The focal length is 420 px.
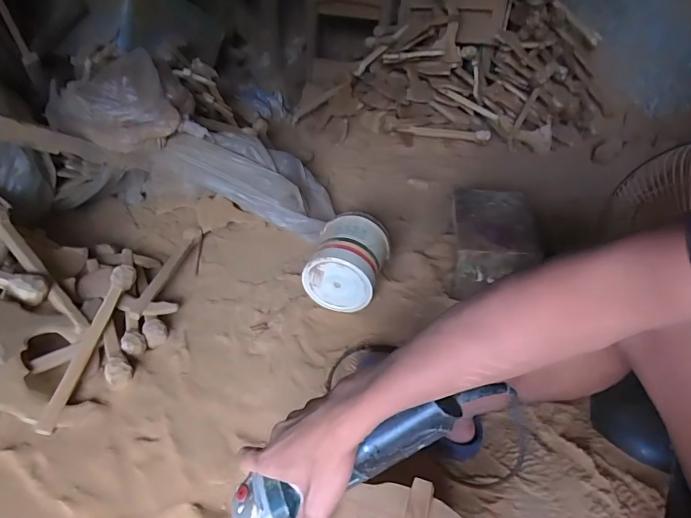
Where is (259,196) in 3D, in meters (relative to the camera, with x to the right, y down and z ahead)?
(-0.247, -0.181, 1.204)

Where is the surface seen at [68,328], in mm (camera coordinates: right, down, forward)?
(-569, 144, 856)

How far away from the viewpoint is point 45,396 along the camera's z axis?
2.773 feet

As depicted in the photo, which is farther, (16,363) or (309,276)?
(309,276)

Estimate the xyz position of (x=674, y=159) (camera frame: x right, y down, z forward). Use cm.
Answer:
(44.0, -13.3, 55.5)

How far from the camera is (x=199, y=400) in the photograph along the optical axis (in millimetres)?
831

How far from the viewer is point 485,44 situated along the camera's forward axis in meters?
1.739

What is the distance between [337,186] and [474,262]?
2.305 ft

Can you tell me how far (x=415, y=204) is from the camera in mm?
1483

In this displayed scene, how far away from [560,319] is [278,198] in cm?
100.4

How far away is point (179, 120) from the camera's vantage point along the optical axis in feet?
3.683

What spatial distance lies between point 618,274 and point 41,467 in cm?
90.8

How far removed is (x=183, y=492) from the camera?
27.19 inches

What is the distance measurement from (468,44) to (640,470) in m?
1.590

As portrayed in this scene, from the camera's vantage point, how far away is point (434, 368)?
33.2 cm

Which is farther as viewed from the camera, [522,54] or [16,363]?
[522,54]

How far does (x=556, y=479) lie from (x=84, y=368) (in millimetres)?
927

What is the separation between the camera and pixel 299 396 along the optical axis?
835mm

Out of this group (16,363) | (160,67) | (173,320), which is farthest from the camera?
(160,67)

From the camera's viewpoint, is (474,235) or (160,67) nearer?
(474,235)

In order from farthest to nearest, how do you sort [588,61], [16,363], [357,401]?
[588,61], [16,363], [357,401]

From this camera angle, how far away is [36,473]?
71.4 cm

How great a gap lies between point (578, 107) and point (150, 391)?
187.7cm
